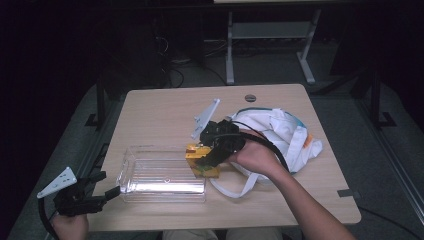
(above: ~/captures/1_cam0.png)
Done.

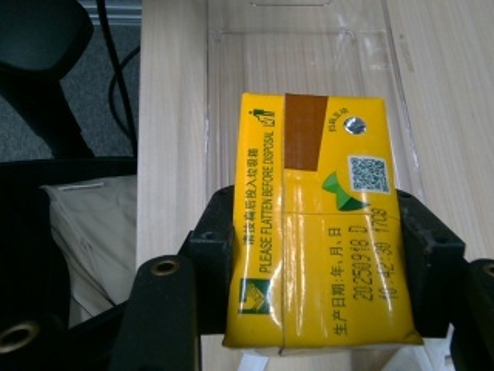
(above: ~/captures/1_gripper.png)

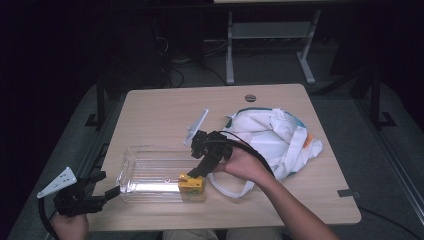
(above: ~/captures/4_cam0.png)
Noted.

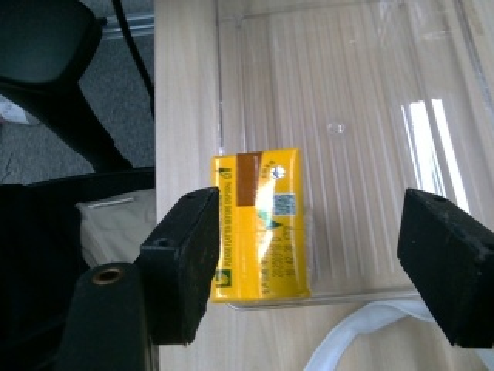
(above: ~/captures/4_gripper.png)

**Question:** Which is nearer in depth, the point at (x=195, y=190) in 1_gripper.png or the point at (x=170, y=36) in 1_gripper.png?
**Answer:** the point at (x=195, y=190) in 1_gripper.png

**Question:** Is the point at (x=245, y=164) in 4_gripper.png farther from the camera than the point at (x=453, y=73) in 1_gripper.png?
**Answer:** no

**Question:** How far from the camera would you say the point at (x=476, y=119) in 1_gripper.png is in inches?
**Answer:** roughly 13.1 in

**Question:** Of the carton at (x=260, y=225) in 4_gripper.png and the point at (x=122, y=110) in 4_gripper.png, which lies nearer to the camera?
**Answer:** the carton at (x=260, y=225) in 4_gripper.png

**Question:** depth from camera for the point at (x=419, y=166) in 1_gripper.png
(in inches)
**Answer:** roughly 12.5 in

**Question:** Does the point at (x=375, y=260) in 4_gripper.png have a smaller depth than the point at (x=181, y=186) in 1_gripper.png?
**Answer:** yes

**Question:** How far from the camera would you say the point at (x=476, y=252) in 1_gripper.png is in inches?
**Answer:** roughly 11.4 in

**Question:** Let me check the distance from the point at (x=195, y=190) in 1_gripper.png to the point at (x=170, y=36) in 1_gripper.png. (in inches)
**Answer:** roughly 6.9 in

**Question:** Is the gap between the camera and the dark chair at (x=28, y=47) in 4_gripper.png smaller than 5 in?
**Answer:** no

